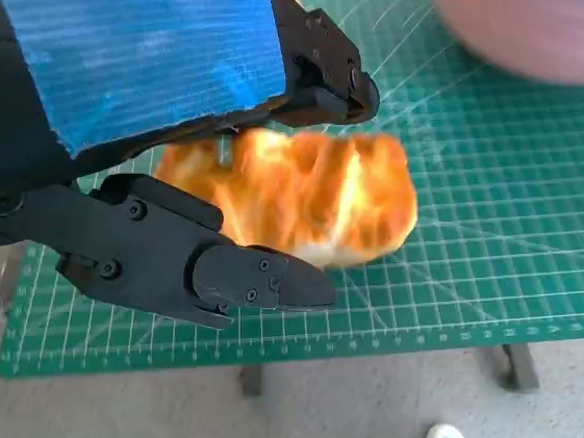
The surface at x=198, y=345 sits 6.9 in from the camera.
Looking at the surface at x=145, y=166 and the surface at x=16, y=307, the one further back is the surface at x=145, y=166.
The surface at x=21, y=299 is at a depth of 7.3 in.
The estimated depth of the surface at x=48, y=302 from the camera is 7.3 in.
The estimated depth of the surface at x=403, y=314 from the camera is 7.0 in.
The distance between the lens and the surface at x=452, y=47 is 10.2 in.
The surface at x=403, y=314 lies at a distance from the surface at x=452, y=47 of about 7.1 in.
